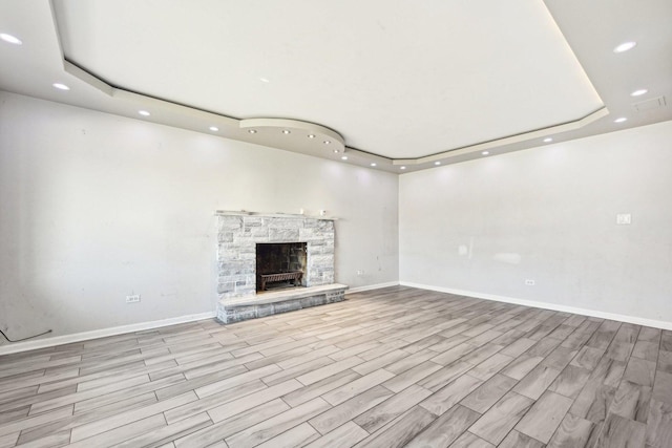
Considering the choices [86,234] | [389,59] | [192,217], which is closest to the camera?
[389,59]

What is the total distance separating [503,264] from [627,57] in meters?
3.62

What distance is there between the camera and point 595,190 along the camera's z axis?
4.32 metres

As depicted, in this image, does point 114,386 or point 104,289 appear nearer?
point 114,386

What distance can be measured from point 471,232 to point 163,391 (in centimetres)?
543

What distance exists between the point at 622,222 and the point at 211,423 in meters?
5.49

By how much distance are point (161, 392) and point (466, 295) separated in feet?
17.2

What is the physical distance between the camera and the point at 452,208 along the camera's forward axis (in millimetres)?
6051

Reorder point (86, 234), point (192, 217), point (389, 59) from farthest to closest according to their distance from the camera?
point (192, 217)
point (86, 234)
point (389, 59)

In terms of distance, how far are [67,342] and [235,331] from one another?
1.77 metres

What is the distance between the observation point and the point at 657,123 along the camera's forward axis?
3857 millimetres

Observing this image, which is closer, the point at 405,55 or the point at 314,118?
the point at 405,55

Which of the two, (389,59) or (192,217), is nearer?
(389,59)

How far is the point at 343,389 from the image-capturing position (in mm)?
2264

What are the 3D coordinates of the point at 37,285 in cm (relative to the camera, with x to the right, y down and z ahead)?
(-320, 66, 312)

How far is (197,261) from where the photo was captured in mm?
4133

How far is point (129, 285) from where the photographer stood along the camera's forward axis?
361 cm

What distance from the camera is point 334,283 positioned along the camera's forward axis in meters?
5.59

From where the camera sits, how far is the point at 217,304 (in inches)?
165

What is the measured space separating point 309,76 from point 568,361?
3.75 metres

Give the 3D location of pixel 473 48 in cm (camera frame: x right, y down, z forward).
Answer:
(116, -148, 245)

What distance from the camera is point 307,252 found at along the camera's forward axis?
5277 mm

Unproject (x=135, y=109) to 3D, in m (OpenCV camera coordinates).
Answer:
(-2.35, -1.35, 3.42)
